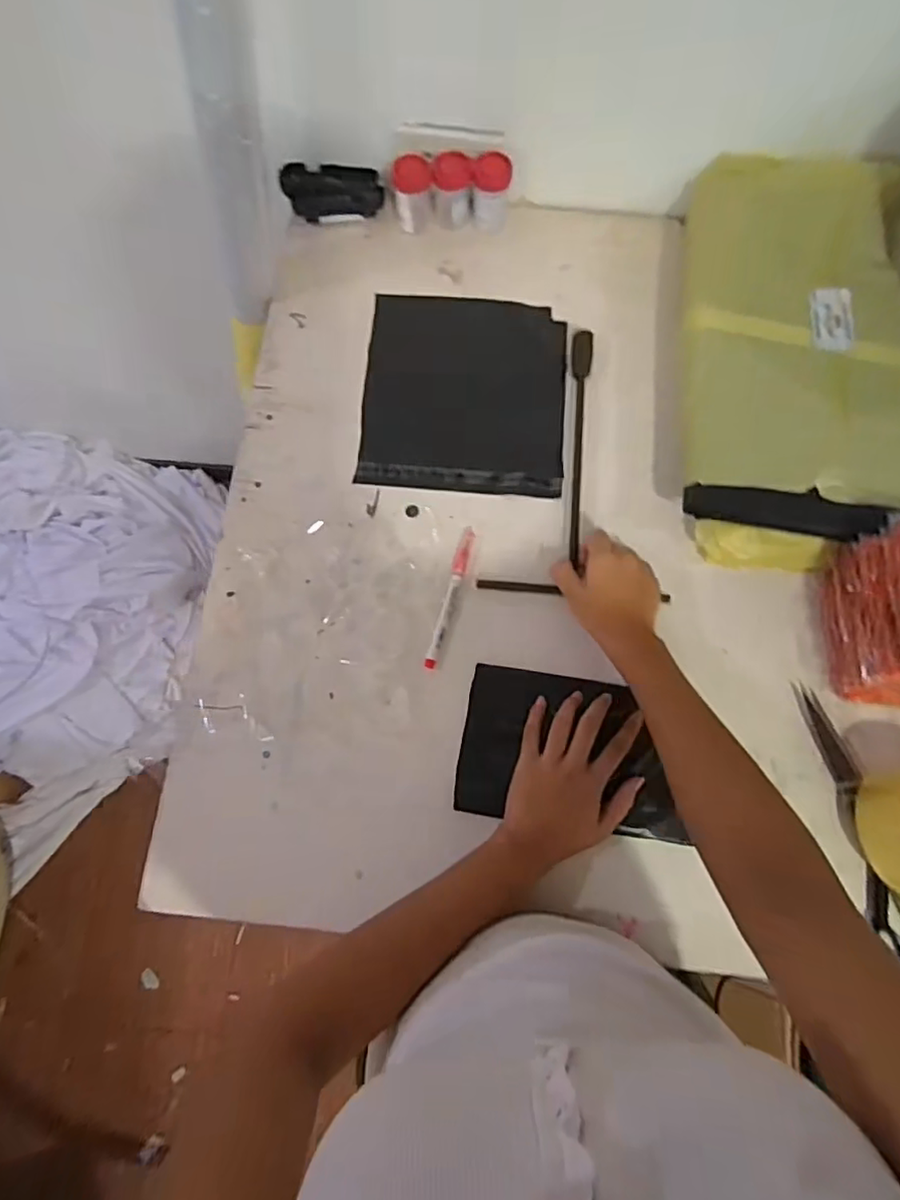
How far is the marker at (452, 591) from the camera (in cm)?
59.0
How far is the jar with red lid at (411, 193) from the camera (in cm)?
68.5
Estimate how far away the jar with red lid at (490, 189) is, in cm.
69.0
